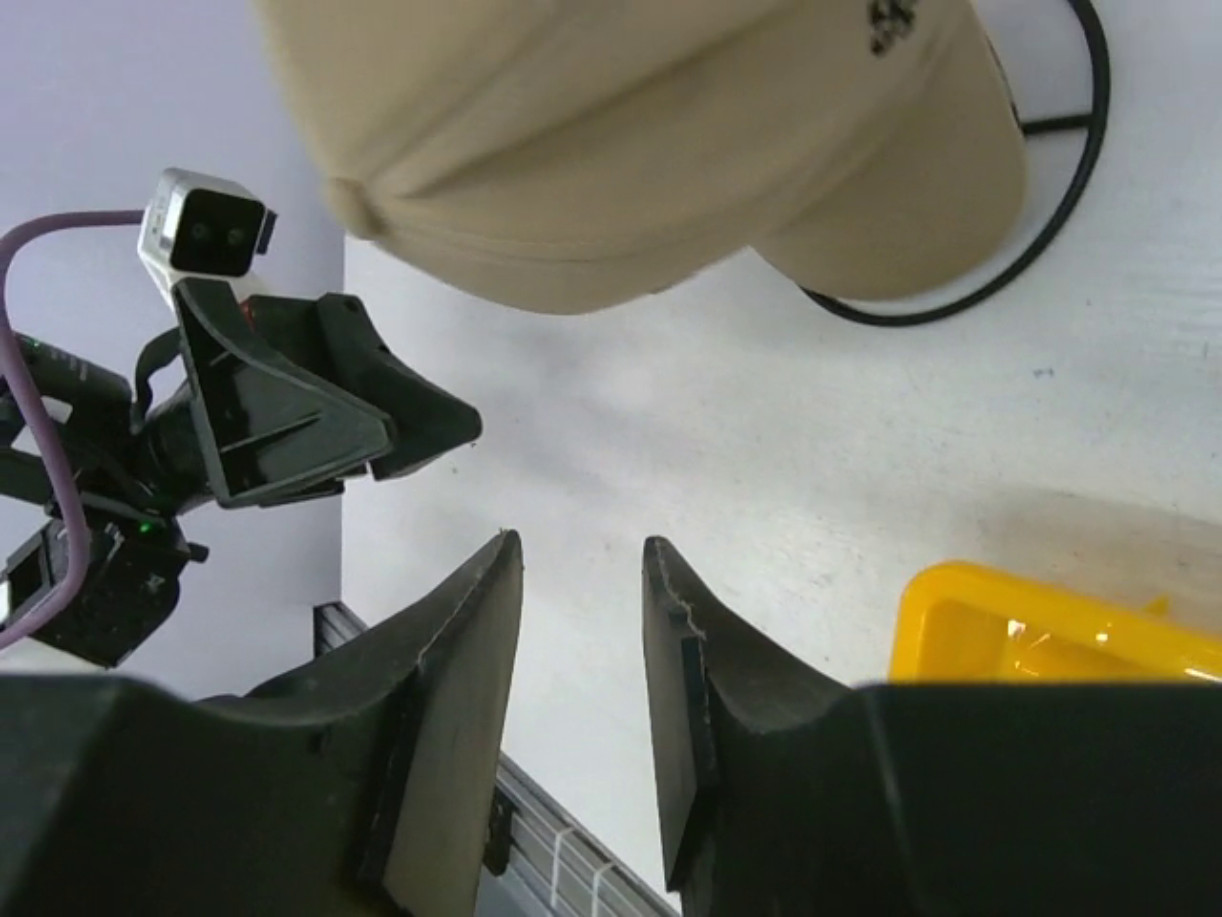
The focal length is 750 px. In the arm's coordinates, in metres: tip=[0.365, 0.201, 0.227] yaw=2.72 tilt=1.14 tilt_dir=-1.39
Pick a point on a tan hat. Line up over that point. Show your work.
Tan hat: at (558, 153)
Spot straight below the gripper: (1022, 500)
Gap right in the image ≈ -0.012 m
Gap up in the image ≈ 0.082 m
Image right, in the arm's axes = (cos(yaw), sin(yaw)) = (cos(2.72), sin(2.72)) = (-0.912, 0.409)
Image up, in the arm's axes = (-sin(yaw), cos(yaw)) = (-0.409, -0.912)
Move = gap right · image right + gap up · image up = -0.012 · (-0.912, 0.409) + 0.082 · (-0.409, -0.912) = (-0.023, -0.080) m
Target = tip + move = (0.365, 0.201) + (-0.023, -0.080) = (0.342, 0.121) m
Length of the move = √((-0.023)² + (-0.080)²) = 0.083 m
Lined up before moving (within 0.02 m)? 0.083 ≥ 0.02, so no
